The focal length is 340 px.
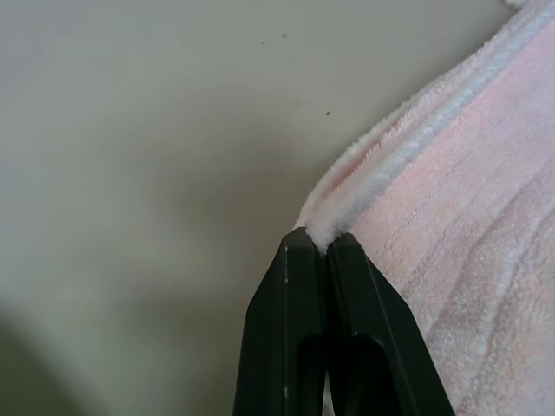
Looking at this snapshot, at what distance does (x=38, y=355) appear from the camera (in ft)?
0.367

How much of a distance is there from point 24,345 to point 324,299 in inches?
4.25

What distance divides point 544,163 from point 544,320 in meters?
0.054

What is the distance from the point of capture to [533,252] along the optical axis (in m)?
0.095

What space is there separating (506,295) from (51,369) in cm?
13.9

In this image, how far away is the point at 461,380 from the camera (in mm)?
82

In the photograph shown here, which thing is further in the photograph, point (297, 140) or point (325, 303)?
point (297, 140)

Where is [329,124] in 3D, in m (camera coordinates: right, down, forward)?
(0.023, -0.037, 0.151)

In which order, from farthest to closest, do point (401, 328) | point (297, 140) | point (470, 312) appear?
point (297, 140) → point (470, 312) → point (401, 328)

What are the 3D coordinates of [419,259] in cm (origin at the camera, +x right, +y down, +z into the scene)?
(4.0, 1.4, 9.5)

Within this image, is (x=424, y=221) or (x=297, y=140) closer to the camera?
(x=424, y=221)

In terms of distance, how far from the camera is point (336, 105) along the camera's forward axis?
0.156m

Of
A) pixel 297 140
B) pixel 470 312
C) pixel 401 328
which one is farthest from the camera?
pixel 297 140

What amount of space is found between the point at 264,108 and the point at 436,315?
4.39 inches

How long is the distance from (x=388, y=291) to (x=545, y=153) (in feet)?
0.287

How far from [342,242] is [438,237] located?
0.037m

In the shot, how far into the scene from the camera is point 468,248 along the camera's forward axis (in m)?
0.098

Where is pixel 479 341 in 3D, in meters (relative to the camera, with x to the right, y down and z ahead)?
(0.051, 0.033, 0.085)

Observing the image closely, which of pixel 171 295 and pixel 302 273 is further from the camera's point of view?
pixel 171 295

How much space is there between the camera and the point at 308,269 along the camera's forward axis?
0.071 m

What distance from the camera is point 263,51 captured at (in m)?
0.173

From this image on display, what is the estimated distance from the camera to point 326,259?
0.252 feet

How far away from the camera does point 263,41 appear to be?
176 mm
